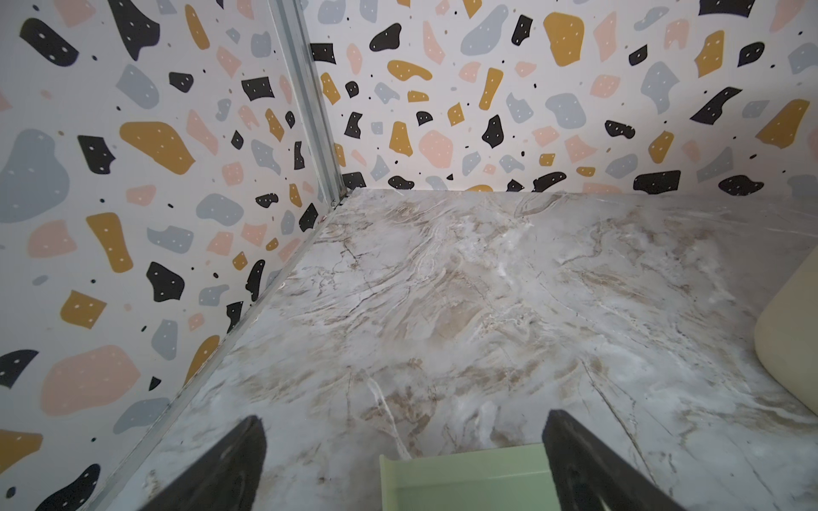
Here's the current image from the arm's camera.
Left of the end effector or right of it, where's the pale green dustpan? right
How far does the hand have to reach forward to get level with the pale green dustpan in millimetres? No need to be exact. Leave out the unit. 48
